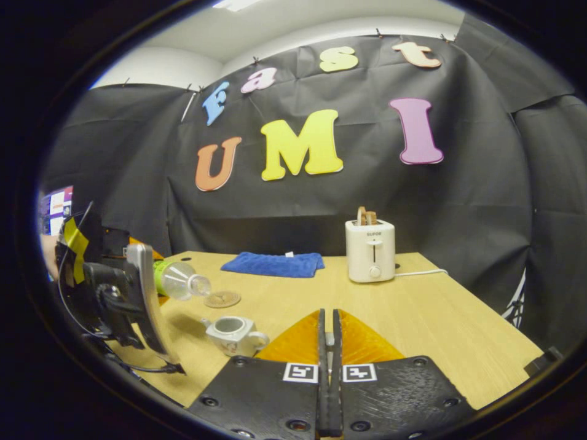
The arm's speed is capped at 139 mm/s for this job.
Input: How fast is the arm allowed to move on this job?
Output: The arm may move at up to 139 mm/s.
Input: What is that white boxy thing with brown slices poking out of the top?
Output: It's a toaster with bread in it.
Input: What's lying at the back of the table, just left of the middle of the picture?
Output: A folded blue cloth.
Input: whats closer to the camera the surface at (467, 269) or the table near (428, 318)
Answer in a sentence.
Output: Between the surface at (467, 269) and the table near (428, 318), the one closer to the camera is the table near (428, 318).
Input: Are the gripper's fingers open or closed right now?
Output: Closed, or very nearly so.
